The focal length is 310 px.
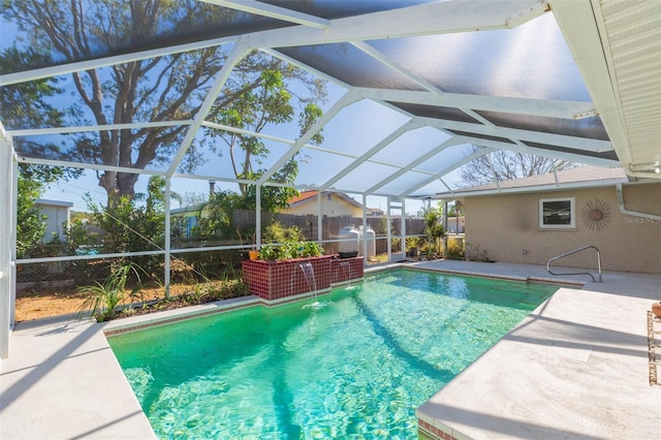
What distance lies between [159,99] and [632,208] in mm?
14282

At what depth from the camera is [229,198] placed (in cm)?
960

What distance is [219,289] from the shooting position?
7.89 metres

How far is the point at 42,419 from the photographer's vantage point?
2.93 meters

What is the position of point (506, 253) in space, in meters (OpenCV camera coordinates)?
(7.63, 1.45, 13.30)

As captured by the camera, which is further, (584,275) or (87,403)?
(584,275)

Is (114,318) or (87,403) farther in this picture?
(114,318)

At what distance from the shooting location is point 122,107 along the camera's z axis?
17.1 feet

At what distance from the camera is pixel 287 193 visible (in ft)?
35.7

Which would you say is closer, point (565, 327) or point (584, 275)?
point (565, 327)

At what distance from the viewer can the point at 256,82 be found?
628 cm

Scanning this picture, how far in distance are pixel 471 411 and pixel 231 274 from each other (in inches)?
302

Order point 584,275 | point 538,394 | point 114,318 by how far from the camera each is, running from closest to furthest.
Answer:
1. point 538,394
2. point 114,318
3. point 584,275

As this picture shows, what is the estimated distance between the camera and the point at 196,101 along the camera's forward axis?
5734 millimetres

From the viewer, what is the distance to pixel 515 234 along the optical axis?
512 inches

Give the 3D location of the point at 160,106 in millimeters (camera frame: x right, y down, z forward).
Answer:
(-3100, -2063, 5602)

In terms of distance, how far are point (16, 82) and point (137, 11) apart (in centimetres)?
180

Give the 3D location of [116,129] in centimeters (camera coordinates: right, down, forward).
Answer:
(-408, -172, 585)

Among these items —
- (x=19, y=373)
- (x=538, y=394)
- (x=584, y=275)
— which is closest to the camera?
(x=538, y=394)

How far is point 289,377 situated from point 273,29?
487cm

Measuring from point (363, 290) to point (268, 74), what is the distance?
640 centimetres

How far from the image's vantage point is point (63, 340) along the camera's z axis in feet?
16.1

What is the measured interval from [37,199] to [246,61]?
19.6 feet
